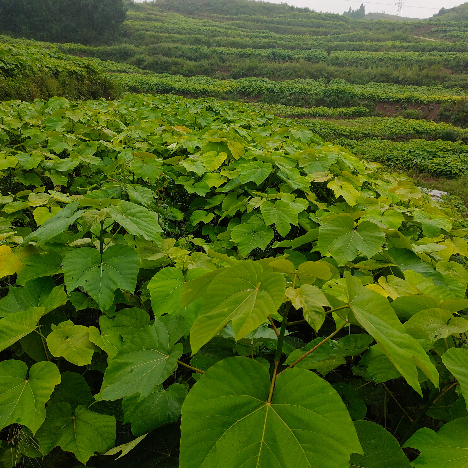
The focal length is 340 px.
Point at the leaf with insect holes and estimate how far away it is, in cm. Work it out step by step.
Pixel: (237, 302)
Edge pixels: (190, 338), (280, 273)
Apparent span = √((280 - 190)² + (338 - 273)²) = 111 px
Actual span ≈ 20.3 cm
Distance = focal length · actual span / apparent span = 340 · 20.3 / 111 = 62.2 cm
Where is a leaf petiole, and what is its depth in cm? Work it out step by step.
Pixel: (315, 347)
Edge pixels: (278, 375), (347, 322)
Apparent span = √((347 - 278)² + (375 - 322)²) = 87 px
Actual span ≈ 17.9 cm
Distance = focal length · actual span / apparent span = 340 · 17.9 / 87 = 70.0 cm
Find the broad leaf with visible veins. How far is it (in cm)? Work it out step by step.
Pixel: (390, 332)
Edge pixels: (345, 274), (437, 387)
Apparent span = √((437 - 345)² + (387 - 274)²) = 146 px
Actual span ≈ 27.2 cm
Distance = focal length · actual span / apparent span = 340 · 27.2 / 146 = 63.3 cm
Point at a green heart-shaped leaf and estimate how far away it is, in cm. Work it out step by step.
Pixel: (101, 272)
Edge pixels: (64, 274), (139, 268)
Apparent span = √((139 - 64)² + (274 - 268)²) = 75 px
Actual span ≈ 19.8 cm
Distance = focal length · actual span / apparent span = 340 · 19.8 / 75 = 89.8 cm
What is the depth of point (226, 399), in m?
0.580
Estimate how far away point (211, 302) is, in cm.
62.5
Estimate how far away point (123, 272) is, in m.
0.896
